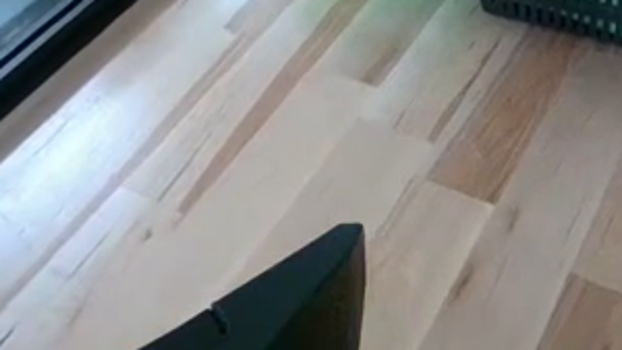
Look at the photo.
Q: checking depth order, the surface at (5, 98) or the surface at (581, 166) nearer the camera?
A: the surface at (581, 166)
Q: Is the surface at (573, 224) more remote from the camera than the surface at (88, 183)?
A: Nope
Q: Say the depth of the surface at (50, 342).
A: I'd estimate 318 millimeters.
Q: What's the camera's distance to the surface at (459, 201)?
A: Roughly 315 millimeters from the viewpoint.
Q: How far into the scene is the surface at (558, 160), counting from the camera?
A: The camera is 316 millimeters from the surface at (558, 160).
